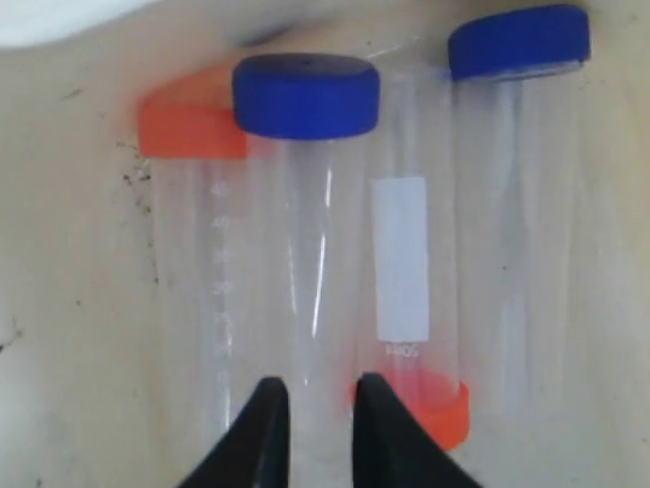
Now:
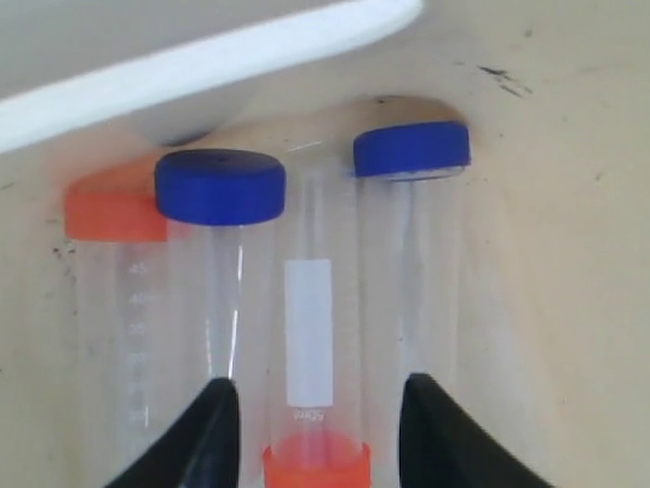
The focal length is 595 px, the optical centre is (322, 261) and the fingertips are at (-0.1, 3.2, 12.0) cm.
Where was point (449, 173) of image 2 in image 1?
[564, 69]
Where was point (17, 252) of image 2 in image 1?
[91, 173]
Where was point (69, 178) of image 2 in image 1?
[142, 86]
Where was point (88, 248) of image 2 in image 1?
[166, 169]
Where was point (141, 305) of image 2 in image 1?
[223, 230]
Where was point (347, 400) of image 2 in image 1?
[444, 335]
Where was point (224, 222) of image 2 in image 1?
[310, 136]
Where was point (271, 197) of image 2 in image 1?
[362, 107]
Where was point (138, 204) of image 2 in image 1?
[216, 116]
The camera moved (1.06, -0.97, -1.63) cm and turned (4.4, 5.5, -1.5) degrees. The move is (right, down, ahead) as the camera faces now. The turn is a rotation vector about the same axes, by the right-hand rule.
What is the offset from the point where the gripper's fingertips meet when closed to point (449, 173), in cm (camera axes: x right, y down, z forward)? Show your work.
Same point in image 1: (564, 69)
Lens distortion: small
With the camera's turn undone = (564, 69) rotated by (-4.4, -5.5, 1.5) degrees = (500, 129)
Shift in x = 500 - 449 = 51 px
Pixels from centre = 500 - 322 = 178 px
Depth = (focal length * move right - pixels from centre * move ahead) / shift = (595 * 1.06 - 178 * (-1.63)) / 51 = (630.7 - (-290.14)) / 51 = 920.84 / 51 = 18.1 cm
Right of the camera = (x - centre x) * depth / focal length = (449 - 322) * 18.1 / 595 = 3.9 cm
Down from the camera = (y - centre y) * depth / focal length = (173 - 261) * 18.1 / 595 = -2.7 cm
From the fingertips = (right, down, depth) - fingertips = (3.9, -2.7, 18.1) - (-0.1, 3.2, 12.0) = (4.0, -5.9, 6.1) cm
Would closing now pinch that exact spot? no
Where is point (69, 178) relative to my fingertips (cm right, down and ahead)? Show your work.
Same point in image 1: (142, 86)
Lens distortion: small
With the camera's turn undone = (142, 86) rotated by (-4.4, -5.5, 1.5) degrees = (86, 124)
Shift in y = 124 - 178 = -54 px
Pixels from centre = 124 - 261 = -137 px
Depth = (focal length * move down - pixels from centre * move ahead) / shift = (595 * (-0.97) - (-137) * (-1.63)) / (-54) = (-577.15 - 223.31) / (-54) = -800.46 / (-54) = 14.8 cm
Right of the camera = (x - centre x) * depth / focal length = (69 - 322) * 14.8 / 595 = -6.3 cm
Down from the camera = (y - centre y) * depth / focal length = (178 - 261) * 14.8 / 595 = -2.1 cm
From the fingertips = (right, down, depth) - fingertips = (-6.3, -2.1, 14.8) - (-0.1, 3.2, 12.0) = (-6.2, -5.3, 2.8) cm
Would closing now pinch that exact spot? no
